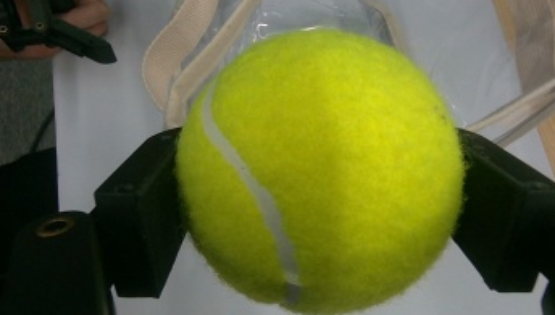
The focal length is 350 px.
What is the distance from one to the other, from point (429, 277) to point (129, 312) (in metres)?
0.280

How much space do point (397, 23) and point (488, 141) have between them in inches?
13.64

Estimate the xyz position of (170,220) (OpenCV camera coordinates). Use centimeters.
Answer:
(-2.6, 1.5, 8.6)

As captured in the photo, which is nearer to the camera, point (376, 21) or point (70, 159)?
point (70, 159)

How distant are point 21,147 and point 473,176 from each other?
4.217ft

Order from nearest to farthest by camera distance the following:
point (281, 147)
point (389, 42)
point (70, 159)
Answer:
point (281, 147) → point (70, 159) → point (389, 42)

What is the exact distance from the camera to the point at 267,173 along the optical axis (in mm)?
69

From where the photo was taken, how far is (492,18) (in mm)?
403

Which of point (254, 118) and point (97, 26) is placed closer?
point (254, 118)

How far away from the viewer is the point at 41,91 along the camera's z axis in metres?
1.121

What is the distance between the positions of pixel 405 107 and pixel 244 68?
3.6 cm

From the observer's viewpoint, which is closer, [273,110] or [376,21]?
[273,110]

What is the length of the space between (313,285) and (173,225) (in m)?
0.038

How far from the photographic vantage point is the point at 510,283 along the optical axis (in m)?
0.078

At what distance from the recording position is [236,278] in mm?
78

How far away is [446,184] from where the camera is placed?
75 mm

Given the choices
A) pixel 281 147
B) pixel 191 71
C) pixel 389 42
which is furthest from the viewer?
pixel 389 42

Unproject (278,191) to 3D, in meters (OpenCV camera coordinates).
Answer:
(0.000, 0.007, 0.068)

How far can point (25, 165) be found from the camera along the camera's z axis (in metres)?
0.482

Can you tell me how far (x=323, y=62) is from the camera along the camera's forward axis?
0.074m

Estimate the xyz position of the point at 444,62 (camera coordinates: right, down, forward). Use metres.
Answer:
(0.187, -0.107, 0.387)

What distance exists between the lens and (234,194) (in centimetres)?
7.2
